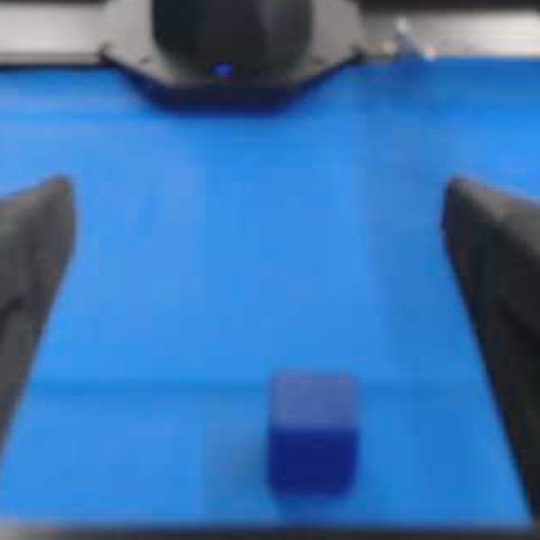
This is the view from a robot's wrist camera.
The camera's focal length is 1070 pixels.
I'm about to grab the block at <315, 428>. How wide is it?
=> 38 millimeters
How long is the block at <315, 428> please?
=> 54 millimeters
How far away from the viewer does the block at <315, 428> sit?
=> 457 millimeters
